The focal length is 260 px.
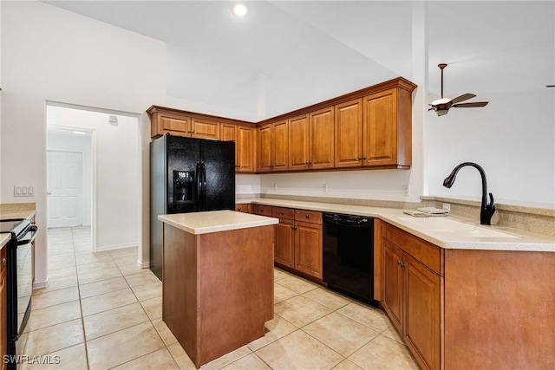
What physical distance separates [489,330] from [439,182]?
4.98 m

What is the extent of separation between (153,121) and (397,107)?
311cm

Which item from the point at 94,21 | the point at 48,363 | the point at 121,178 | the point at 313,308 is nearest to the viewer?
the point at 48,363

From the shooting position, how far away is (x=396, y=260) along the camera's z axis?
2029mm

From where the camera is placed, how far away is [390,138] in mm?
2746

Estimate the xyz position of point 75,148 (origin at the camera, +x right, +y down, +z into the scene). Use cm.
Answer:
(-548, -99, 704)

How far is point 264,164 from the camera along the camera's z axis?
14.8 ft

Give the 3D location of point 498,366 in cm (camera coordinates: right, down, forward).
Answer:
(109, 90, 129)

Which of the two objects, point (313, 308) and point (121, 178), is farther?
point (121, 178)

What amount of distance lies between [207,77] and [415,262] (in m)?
4.47

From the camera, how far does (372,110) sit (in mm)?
2893

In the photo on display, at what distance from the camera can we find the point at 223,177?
357cm

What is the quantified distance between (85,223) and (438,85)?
9224mm

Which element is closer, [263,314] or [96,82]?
[263,314]

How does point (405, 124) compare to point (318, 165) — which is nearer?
point (405, 124)

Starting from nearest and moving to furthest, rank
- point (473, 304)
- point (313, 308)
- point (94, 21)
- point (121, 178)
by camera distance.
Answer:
1. point (473, 304)
2. point (313, 308)
3. point (94, 21)
4. point (121, 178)

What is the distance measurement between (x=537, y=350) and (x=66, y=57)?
473cm

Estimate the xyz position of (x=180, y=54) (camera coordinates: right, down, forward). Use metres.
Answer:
(-1.48, -2.01, 3.99)

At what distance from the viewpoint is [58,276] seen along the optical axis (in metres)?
3.29

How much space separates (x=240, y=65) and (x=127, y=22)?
1.66 metres

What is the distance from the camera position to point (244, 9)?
2928mm

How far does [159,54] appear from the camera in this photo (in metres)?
3.71

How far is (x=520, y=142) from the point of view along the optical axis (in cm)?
469
